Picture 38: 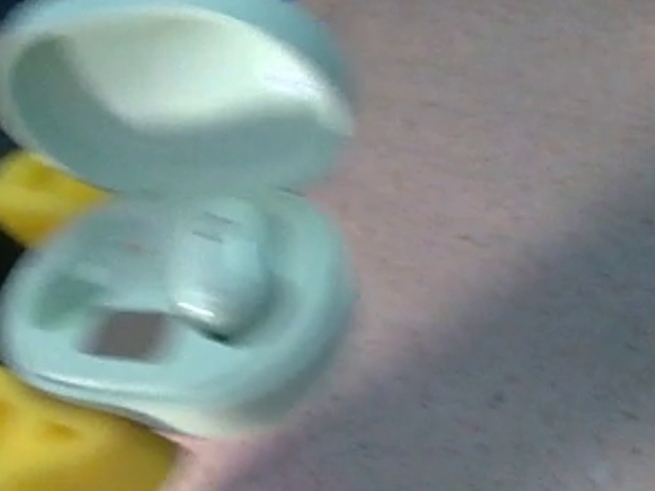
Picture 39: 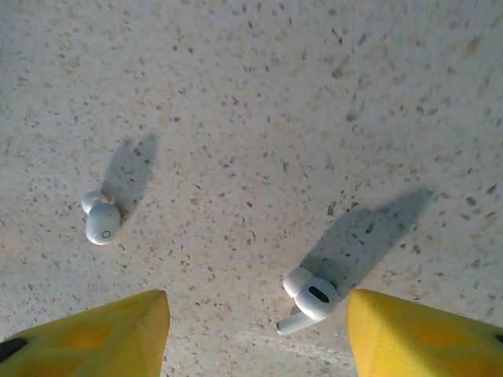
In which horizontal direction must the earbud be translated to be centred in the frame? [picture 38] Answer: Right
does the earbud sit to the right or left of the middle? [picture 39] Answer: Left
